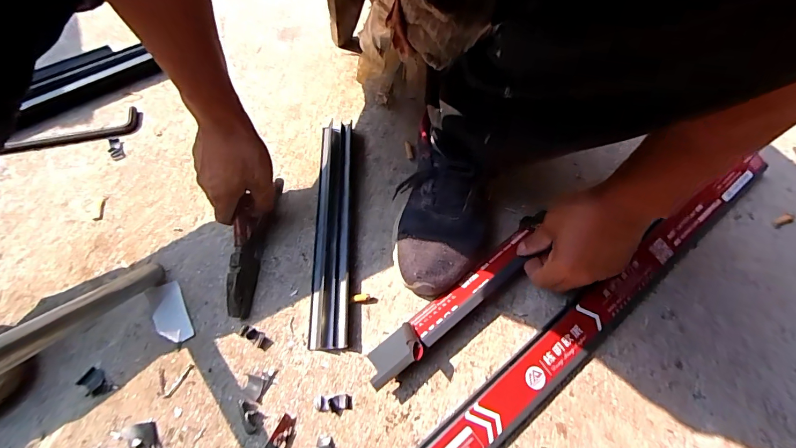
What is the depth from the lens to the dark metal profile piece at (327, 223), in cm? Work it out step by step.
Edges: (336, 125), (327, 351)
Actual size across the line of sight ≈ 29.7 cm
Size in pixels = sqrt((336 - 327)^2 + (351 - 125)^2) = 226 px
Focal length ≈ 400 px
Depth = focal length * actual size / size in pixels = 400 * 29.7 / 226 = 52.6 cm
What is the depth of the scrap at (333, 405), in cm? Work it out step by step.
Edges: (314, 406), (352, 403)
Actual size across the line of sight ≈ 4.1 cm
Size in pixels = sqrt((352 - 314)^2 + (406 - 403)^2) = 38 px
Depth = focal length * actual size / size in pixels = 400 * 4.1 / 38 = 43.2 cm
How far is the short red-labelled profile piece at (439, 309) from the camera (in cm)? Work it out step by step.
Edges: (372, 366), (530, 231)
Actual size across the line of sight ≈ 23.7 cm
Size in pixels = sqrt((530 - 372)^2 + (366 - 231)^2) = 208 px
Depth = focal length * actual size / size in pixels = 400 * 23.7 / 208 = 45.6 cm
